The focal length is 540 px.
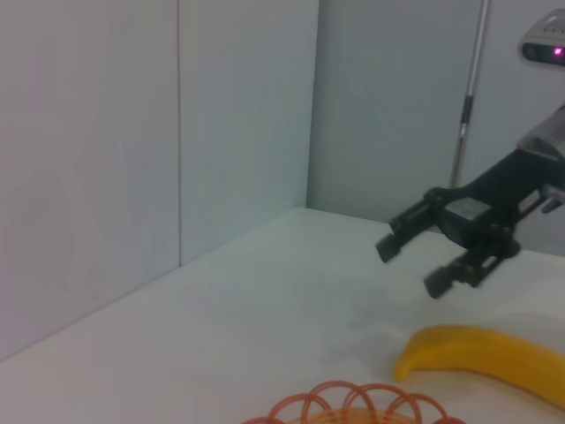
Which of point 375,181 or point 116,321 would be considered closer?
point 116,321

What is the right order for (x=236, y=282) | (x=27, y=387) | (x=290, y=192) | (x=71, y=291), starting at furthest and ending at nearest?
(x=290, y=192) → (x=236, y=282) → (x=71, y=291) → (x=27, y=387)

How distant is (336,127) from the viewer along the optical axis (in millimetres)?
937

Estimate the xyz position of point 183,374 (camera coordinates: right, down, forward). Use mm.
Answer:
(-76, 131, 443)

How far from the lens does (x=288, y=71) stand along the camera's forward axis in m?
0.817

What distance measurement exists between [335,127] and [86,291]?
0.558 metres

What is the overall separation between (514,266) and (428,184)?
0.698ft

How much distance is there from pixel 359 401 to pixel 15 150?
313mm

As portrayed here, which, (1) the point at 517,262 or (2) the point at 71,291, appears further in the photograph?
(1) the point at 517,262

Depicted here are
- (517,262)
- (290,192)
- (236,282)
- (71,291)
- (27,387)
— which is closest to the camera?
(27,387)

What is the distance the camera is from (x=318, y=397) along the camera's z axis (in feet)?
1.108

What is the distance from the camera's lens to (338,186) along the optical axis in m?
0.961

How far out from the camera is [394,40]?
0.868 m

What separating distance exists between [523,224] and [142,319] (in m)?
0.625

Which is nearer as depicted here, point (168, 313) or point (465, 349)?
point (465, 349)

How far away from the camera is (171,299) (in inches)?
22.49

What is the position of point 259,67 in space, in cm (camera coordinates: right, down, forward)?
(-2.4, -20.0, 73.2)

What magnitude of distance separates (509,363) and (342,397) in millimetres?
148

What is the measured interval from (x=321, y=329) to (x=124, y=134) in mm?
268

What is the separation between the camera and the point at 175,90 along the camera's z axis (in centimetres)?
57.5

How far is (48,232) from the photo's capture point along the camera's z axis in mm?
458

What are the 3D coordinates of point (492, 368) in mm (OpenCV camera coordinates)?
(183, 131, 461)

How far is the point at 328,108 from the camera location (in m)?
0.935
